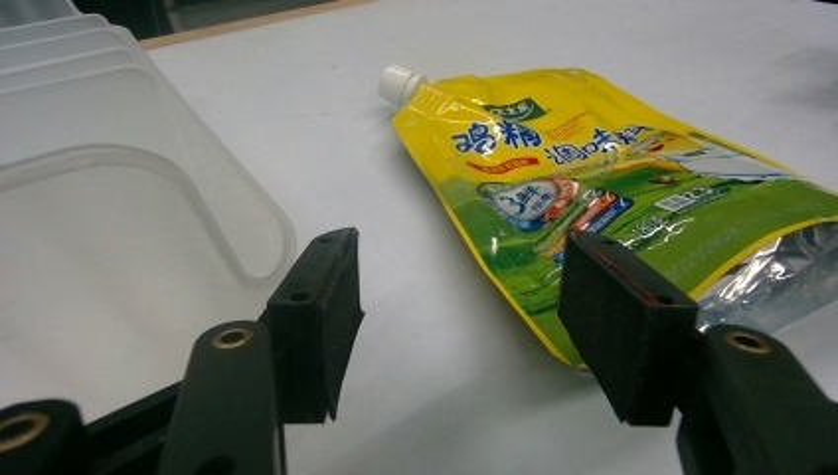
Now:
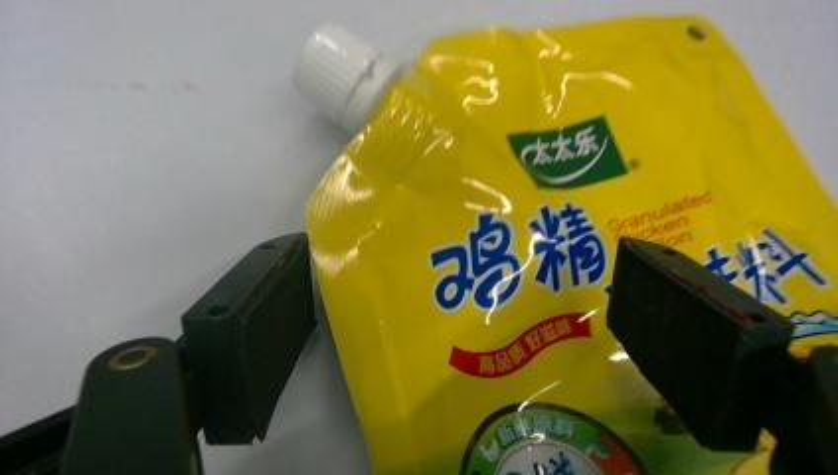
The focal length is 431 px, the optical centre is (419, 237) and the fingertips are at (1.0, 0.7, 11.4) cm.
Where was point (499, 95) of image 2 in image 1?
[475, 93]
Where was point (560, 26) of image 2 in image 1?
[502, 74]
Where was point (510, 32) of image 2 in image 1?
[477, 76]
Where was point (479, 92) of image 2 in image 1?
[464, 92]
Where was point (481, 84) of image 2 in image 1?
[465, 90]
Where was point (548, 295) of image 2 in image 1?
[512, 149]
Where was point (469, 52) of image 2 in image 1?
[457, 82]
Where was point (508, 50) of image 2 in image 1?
[477, 81]
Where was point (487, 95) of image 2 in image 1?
[469, 93]
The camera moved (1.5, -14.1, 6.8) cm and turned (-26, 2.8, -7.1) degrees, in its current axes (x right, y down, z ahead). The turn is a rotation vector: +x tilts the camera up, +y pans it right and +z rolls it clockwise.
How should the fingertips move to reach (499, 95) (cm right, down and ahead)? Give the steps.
Same point in image 1: (475, 93)
Lens distortion: small
With the camera's turn undone = (475, 93) rotated by (26, -2.8, 7.1) degrees = (505, -172)
Disparity in y = -172 - 95 = -267 px
Pixels from centre = -172 - 237 = -409 px
Depth = (focal length · move down - pixels from centre · move ahead) / disparity = (431 · (-14.1) - (-409) · 6.8) / (-267) = (-6077.1 - (-2781.2)) / (-267) = -3295.9 / (-267) = 12.3 cm
Right of the camera = (x - centre x) · depth / focal length = (499 - 419) · 12.3 / 431 = 2.3 cm
Down from the camera = (y - centre y) · depth / focal length = (95 - 237) · 12.3 / 431 = -4.1 cm
Offset = (right, down, depth) - fingertips = (2.3, -4.1, 12.3) - (1.0, 0.7, 11.4) = (1.3, -4.8, 0.9) cm
Between the fingers? no
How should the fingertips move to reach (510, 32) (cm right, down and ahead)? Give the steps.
Same point in image 1: (477, 76)
Lens distortion: small
With the camera's turn undone = (477, 76) rotated by (26, -2.8, 7.1) degrees = (513, -201)
Disparity in y = -201 - 32 = -233 px
Pixels from centre = -201 - 237 = -438 px
Depth = (focal length · move down - pixels from centre · move ahead) / disparity = (431 · (-14.1) - (-438) · 6.8) / (-233) = (-6077.1 - (-2978.4)) / (-233) = -3098.7 / (-233) = 13.3 cm
Right of the camera = (x - centre x) · depth / focal length = (510 - 419) · 13.3 / 431 = 2.8 cm
Down from the camera = (y - centre y) · depth / focal length = (32 - 237) · 13.3 / 431 = -6.3 cm
Offset = (right, down, depth) - fingertips = (2.8, -6.3, 13.3) - (1.0, 0.7, 11.4) = (1.8, -7.0, 1.9) cm
Between the fingers? no
